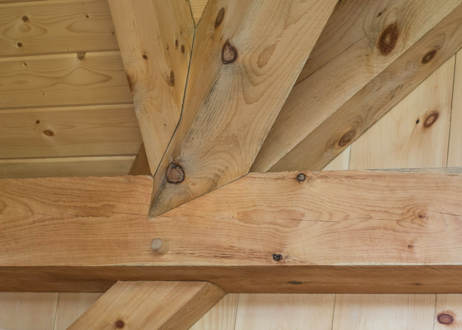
Planning a pinch grasp: is the wood knot at <388, 38> narrower than the 0.02 m finger gap? Reply YES or NO.
NO

